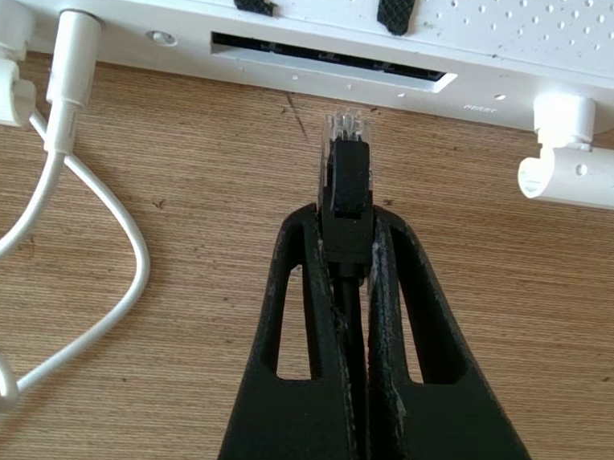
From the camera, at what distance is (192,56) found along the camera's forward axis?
0.127 meters

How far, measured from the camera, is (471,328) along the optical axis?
0.143 m

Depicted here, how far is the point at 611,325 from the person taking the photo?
150mm

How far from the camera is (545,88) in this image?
12.4 centimetres

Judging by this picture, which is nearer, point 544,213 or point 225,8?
point 225,8

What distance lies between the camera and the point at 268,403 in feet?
0.250

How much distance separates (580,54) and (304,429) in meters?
0.102

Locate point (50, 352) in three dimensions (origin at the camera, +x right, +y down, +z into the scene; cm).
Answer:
(-6.3, 3.0, 12.7)

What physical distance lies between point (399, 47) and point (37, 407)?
0.119 m

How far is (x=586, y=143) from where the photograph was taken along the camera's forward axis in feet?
0.420

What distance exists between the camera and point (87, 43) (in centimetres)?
11.3

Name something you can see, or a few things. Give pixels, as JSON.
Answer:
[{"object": "ethernet cable", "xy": [345, 175]}]

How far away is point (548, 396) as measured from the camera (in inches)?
5.71

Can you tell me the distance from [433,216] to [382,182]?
1.7cm

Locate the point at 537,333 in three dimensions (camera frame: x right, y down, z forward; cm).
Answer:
(6.4, 2.9, 14.6)

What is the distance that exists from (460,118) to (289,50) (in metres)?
0.054
